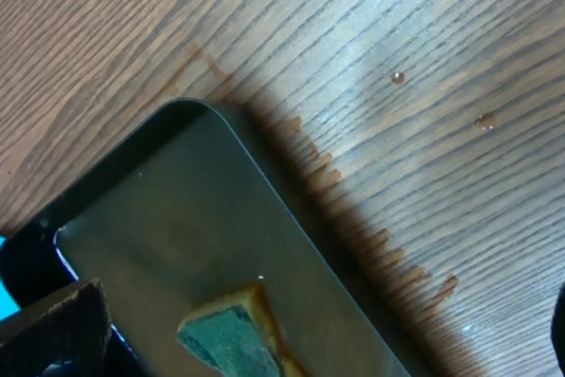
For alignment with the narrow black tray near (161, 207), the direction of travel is left.
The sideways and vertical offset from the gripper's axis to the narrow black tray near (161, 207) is 4 in left and 3 in down.
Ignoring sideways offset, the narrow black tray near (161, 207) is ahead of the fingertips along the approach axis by 7 in.
